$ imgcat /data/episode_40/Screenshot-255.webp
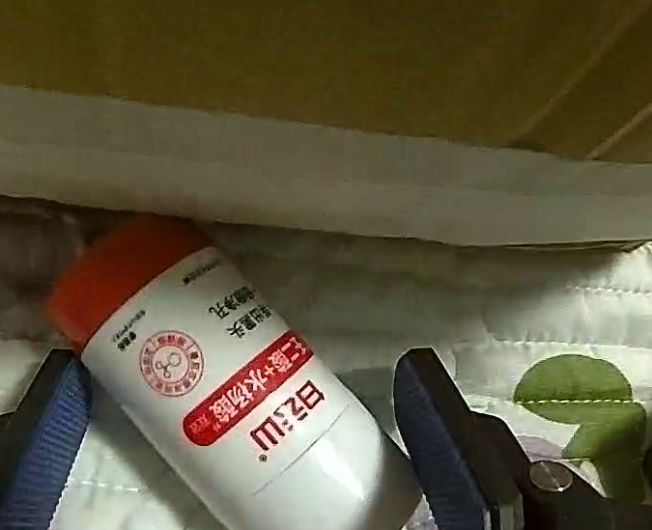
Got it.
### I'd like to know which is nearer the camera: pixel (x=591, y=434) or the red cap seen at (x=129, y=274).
The red cap seen at (x=129, y=274).

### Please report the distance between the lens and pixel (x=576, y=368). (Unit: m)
~0.134 m.

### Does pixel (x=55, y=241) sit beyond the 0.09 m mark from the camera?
Yes.

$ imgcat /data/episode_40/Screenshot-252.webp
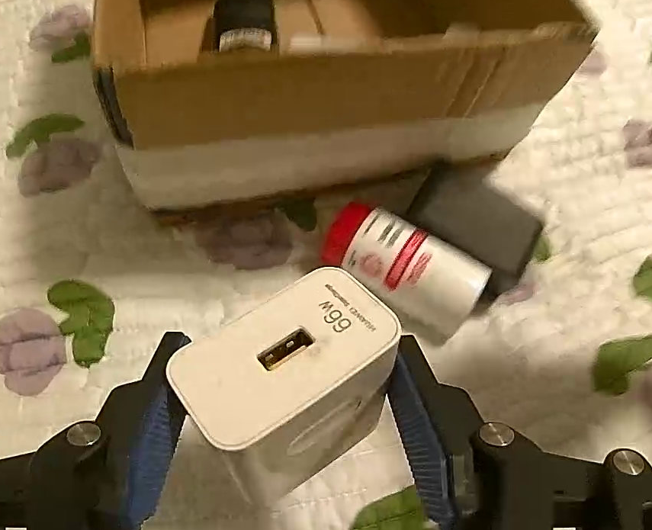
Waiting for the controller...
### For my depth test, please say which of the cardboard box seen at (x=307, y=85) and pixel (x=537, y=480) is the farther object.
The cardboard box seen at (x=307, y=85).

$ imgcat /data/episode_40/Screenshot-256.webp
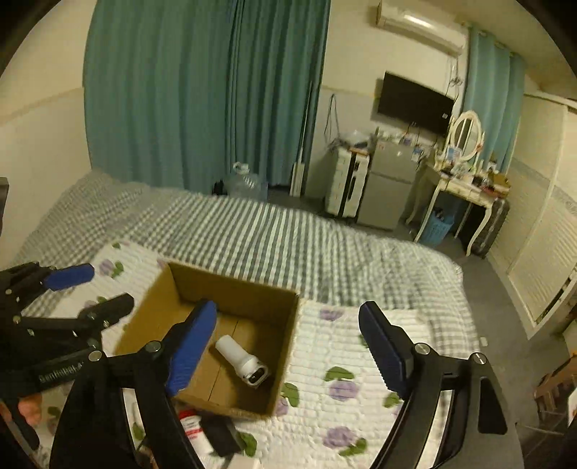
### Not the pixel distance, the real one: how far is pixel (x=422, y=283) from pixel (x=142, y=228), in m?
~0.729 m.

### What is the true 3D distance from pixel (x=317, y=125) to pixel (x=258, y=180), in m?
~0.839 m.

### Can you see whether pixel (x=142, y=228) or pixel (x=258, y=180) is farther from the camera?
Pixel (x=258, y=180).

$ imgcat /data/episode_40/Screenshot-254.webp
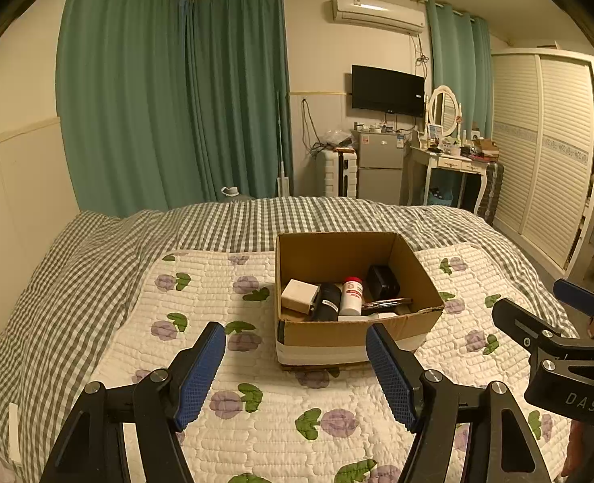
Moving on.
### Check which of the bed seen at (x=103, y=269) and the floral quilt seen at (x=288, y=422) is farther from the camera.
The bed.

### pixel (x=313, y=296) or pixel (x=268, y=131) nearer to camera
Pixel (x=313, y=296).

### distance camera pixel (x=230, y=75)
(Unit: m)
~1.868 m.

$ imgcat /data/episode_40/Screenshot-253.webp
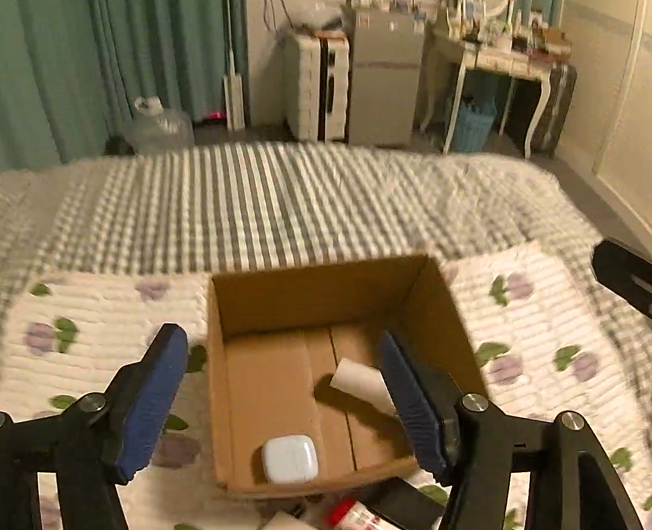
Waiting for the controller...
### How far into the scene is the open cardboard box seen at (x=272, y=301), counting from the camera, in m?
~0.350 m.

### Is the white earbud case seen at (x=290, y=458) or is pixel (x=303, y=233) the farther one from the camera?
Pixel (x=303, y=233).

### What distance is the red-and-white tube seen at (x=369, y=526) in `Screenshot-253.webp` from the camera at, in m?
~0.261 m.

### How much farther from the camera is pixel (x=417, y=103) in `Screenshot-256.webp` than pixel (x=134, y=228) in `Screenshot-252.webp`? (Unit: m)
1.265 m.

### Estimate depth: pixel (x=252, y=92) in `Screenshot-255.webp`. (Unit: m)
~0.064 m.

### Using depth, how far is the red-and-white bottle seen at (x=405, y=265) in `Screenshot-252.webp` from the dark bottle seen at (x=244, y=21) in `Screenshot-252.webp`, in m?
~0.169 m.

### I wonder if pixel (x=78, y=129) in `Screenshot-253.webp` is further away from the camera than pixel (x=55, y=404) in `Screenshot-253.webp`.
Yes.

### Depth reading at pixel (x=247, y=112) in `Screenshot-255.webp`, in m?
~0.068 m.

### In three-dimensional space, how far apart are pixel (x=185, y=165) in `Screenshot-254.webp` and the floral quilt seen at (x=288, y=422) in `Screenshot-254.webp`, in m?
~2.130 m.

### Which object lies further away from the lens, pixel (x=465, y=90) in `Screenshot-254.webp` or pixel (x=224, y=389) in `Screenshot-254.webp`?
Pixel (x=465, y=90) in `Screenshot-254.webp`.

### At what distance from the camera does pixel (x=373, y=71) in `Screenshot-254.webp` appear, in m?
~1.786 m.

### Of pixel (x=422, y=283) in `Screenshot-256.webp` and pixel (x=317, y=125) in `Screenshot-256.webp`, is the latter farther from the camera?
Yes.

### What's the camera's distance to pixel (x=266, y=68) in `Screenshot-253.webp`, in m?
~1.952 m.

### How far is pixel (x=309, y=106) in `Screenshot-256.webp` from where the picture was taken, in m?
~1.856 m.

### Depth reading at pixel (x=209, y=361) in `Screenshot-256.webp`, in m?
~0.314 m.

